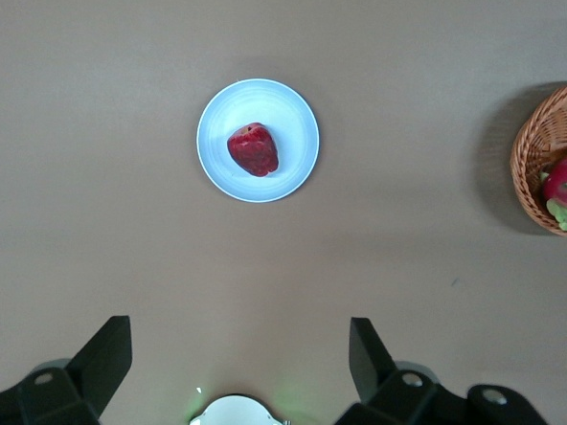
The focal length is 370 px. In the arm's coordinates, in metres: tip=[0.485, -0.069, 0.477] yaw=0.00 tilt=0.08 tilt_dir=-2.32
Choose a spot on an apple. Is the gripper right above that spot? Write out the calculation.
Apple: pixel (251, 145)
Spot straight below the gripper: (272, 196)
Gap right in the image ~ -0.029 m
Gap up in the image ~ 0.085 m
Image right, in the arm's axes = (cos(yaw), sin(yaw)) = (cos(0.00), sin(0.00)) = (1.000, 0.000)
Image up, in the arm's axes = (-sin(yaw), cos(yaw)) = (0.000, 1.000)
Move = gap right * image right + gap up * image up = -0.029 * (1.000, 0.000) + 0.085 * (0.000, 1.000) = (-0.029, 0.085) m
Target = tip + move = (0.485, -0.069) + (-0.029, 0.085) = (0.456, 0.016) m
Length of the move = sqrt((-0.029)**2 + 0.085**2) = 0.090 m
Lined up (within 0.02 m)? 0.090 >= 0.02, so no
